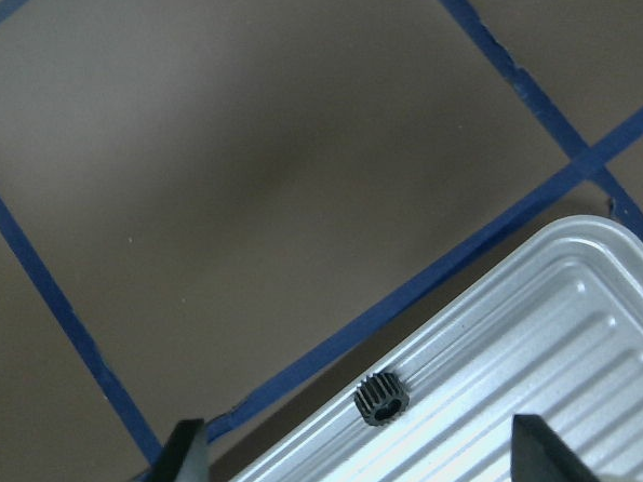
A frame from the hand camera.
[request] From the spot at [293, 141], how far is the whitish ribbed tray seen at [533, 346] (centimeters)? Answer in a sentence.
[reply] Going straight from the spot at [293, 141] to the whitish ribbed tray seen at [533, 346] covers 14.4 cm.
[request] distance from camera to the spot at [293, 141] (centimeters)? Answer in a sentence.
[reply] The spot at [293, 141] lies at roughly 24.2 cm from the camera.
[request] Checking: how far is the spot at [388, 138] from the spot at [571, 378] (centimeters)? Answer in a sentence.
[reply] The actual distance between the spot at [388, 138] and the spot at [571, 378] is close to 13.4 cm.
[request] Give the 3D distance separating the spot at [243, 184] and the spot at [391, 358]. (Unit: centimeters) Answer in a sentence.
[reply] distance from the spot at [243, 184] to the spot at [391, 358] is roughly 10.7 cm
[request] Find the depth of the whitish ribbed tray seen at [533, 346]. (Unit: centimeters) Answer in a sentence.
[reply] The photo places the whitish ribbed tray seen at [533, 346] at a depth of 22.0 cm.
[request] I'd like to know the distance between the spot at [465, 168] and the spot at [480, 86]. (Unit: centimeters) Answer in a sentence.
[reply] The vector from the spot at [465, 168] to the spot at [480, 86] has a length of 3.8 cm.
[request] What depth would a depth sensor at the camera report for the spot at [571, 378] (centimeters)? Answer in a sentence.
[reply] The spot at [571, 378] lies at roughly 21.8 cm from the camera.
